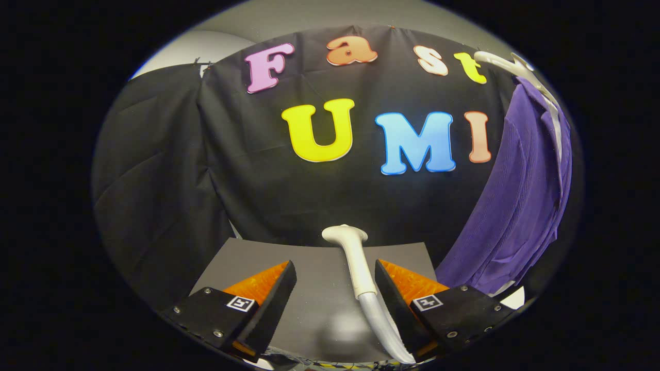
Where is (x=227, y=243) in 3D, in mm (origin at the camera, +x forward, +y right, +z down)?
(382, -297, 163)

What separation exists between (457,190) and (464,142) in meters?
0.284

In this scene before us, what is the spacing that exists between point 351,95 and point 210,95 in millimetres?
737

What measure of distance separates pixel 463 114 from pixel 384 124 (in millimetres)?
428

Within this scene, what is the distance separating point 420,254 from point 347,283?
0.537 ft

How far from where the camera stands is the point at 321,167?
2.410 feet

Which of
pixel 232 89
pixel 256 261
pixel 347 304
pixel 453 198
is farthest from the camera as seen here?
pixel 453 198

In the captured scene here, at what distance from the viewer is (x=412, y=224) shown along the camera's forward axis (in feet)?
2.688

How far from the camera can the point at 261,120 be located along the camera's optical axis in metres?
0.645

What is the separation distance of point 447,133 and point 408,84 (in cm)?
30.6

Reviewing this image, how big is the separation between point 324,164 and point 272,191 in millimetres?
298

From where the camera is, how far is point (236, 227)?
2.841 feet

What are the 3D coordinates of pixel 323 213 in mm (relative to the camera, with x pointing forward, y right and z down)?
(832, -55, 119)

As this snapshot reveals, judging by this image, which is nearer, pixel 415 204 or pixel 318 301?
pixel 318 301

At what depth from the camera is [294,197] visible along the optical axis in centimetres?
80.0

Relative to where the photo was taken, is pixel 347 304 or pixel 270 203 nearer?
pixel 347 304

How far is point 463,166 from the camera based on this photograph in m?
0.652

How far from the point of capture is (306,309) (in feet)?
0.715

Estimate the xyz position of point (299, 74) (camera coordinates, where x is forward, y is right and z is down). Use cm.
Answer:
(55.5, -15.4, -58.9)

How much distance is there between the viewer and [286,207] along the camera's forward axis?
0.826 m

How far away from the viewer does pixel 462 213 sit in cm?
75.8

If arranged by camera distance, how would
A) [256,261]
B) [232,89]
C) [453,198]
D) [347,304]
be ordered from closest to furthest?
[347,304] < [256,261] < [232,89] < [453,198]
